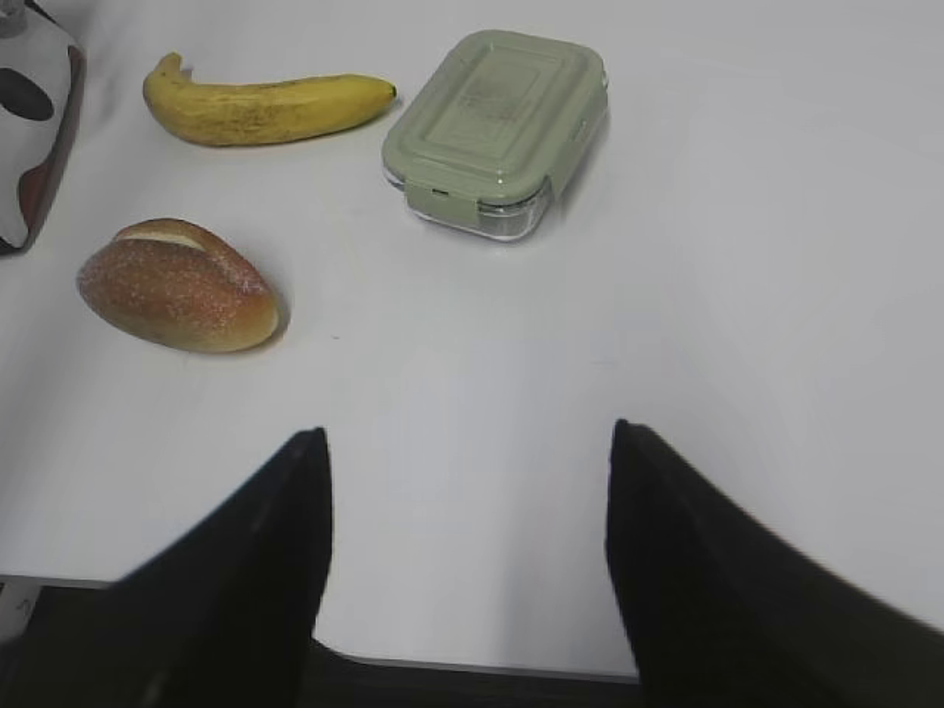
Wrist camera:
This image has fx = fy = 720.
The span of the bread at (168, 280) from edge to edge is 6cm.
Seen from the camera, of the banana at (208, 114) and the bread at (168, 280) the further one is the banana.
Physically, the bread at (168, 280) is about 10cm in length.
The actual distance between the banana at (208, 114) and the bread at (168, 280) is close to 17cm.
